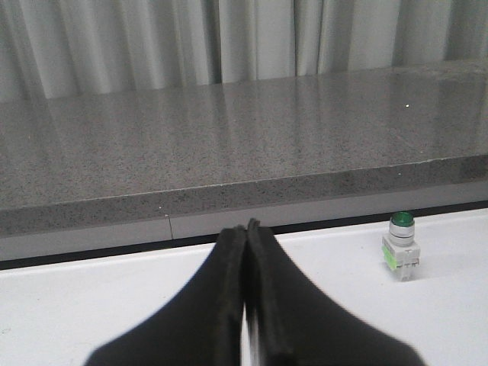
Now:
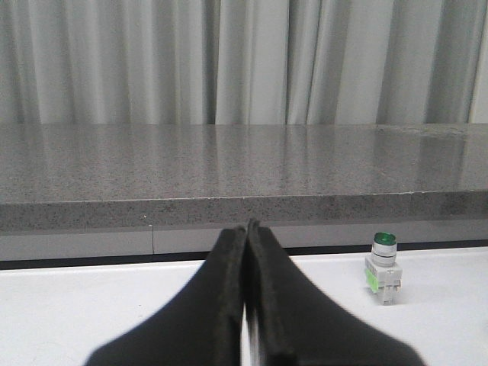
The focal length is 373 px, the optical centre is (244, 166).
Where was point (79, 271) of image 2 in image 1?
[104, 263]
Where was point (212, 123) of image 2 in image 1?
[219, 81]
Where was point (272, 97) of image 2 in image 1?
[279, 49]
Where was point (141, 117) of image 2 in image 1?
[145, 83]
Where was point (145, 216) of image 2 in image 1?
[160, 207]
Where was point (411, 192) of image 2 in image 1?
[429, 160]
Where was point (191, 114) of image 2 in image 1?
[196, 75]
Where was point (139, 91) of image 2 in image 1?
[140, 56]
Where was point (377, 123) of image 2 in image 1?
[393, 65]
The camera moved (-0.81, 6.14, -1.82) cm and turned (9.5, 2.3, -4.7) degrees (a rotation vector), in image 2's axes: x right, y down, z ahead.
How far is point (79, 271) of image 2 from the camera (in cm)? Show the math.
In image 1: (104, 263)
Lens distortion: small
With the camera's turn undone = (104, 263) rotated by (-9.5, -2.3, 4.7) degrees = (67, 321)
Disparity in y = 321 − 271 = 50 px
Pixels from centre = 321 − 166 = 155 px
Depth = (focal length × move down − pixels from centre × move ahead) ÷ disparity = (373 × 6.14 − 155 × (-1.82)) ÷ 50 = (2290.22 − (-282.1)) ÷ 50 = 2572.32 ÷ 50 = 51.4 cm
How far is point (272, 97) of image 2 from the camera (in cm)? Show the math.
In image 1: (279, 49)
Lens distortion: small
With the camera's turn undone = (279, 49) rotated by (-9.5, -2.3, 4.7) degrees = (270, 117)
Disparity in y = 117 − 97 = 20 px
Pixels from centre = 117 − 166 = -49 px
Depth = (focal length × move down − pixels from centre × move ahead) ÷ disparity = (373 × 6.14 − (-49) × (-1.82)) ÷ 20 = (2290.22 − 89.18) ÷ 20 = 2201.04 ÷ 20 = 110.1 cm
